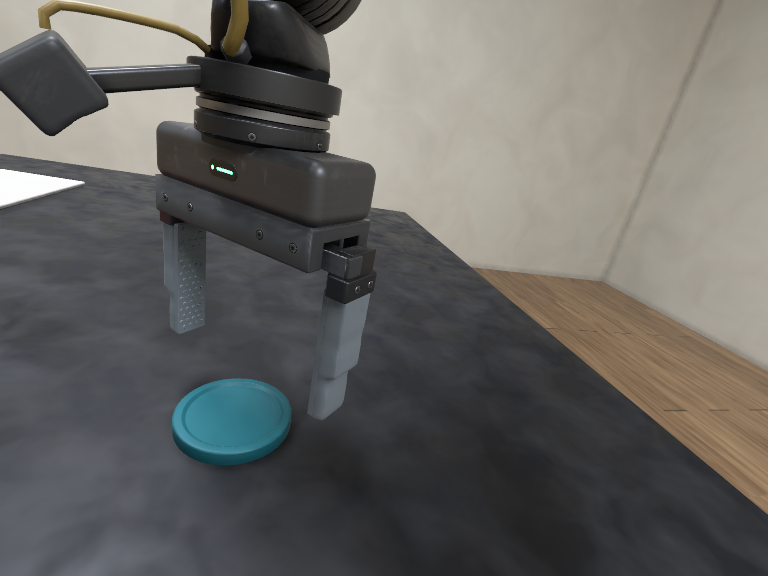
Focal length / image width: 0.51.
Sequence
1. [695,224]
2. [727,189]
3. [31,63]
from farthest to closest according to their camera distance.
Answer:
[695,224], [727,189], [31,63]

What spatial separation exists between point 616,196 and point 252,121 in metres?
3.92

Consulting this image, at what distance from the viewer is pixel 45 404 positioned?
0.24 meters

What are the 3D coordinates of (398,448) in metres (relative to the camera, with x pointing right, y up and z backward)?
(0.009, -0.105, -0.264)

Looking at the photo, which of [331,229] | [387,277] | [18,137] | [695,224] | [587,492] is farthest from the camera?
[695,224]

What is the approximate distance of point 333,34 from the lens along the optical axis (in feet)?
8.14

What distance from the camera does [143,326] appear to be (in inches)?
13.29

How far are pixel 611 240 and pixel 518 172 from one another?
119.9 centimetres

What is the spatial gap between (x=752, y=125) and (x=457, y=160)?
6.386ft

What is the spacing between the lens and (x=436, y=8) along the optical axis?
255.6 centimetres

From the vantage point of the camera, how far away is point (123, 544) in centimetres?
17.8

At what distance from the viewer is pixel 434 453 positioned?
0.27 m

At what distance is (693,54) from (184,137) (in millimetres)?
4170

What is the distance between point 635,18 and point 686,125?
89.9cm

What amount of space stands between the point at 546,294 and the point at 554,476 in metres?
3.04

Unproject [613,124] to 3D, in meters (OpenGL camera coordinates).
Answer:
(1.802, 1.284, -3.165)

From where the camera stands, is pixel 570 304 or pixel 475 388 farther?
pixel 570 304

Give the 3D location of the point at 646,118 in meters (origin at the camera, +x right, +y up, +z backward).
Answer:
(2.091, 1.350, -3.212)

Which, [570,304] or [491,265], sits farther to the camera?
[491,265]

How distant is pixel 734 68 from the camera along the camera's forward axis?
283.2 centimetres

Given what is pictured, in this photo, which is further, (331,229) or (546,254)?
(546,254)

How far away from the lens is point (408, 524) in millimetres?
214

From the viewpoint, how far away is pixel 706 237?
291.8 centimetres
